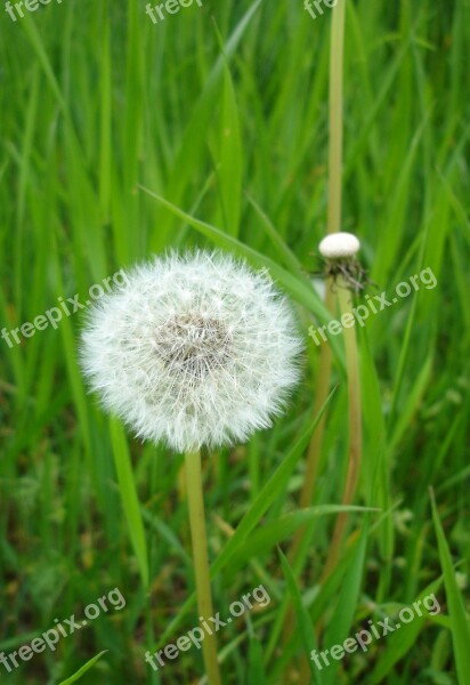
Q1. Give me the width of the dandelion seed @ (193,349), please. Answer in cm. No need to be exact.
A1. 4 cm

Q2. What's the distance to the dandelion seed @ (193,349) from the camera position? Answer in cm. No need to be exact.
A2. 24 cm

